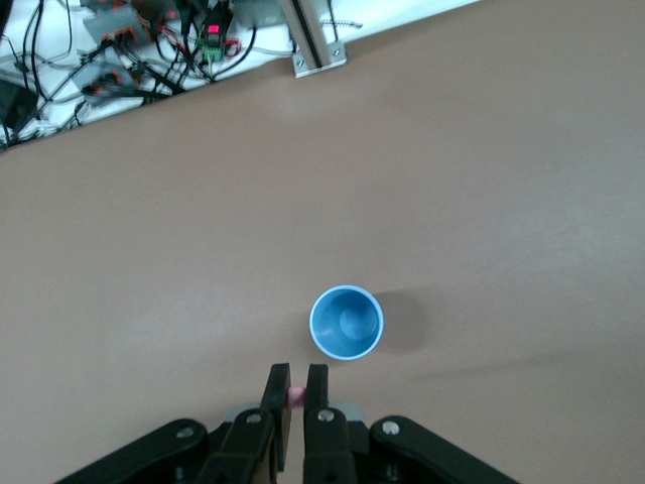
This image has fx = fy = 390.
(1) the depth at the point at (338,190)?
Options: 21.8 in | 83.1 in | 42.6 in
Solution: 21.8 in
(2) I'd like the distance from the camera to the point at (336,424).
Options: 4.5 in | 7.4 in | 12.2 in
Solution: 4.5 in
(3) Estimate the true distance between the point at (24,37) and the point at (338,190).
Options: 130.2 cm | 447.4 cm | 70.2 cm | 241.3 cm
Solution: 70.2 cm
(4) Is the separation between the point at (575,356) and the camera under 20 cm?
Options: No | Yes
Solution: No
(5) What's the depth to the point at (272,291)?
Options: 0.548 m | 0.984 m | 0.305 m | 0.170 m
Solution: 0.548 m
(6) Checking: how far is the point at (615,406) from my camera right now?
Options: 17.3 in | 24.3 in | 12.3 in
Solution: 17.3 in
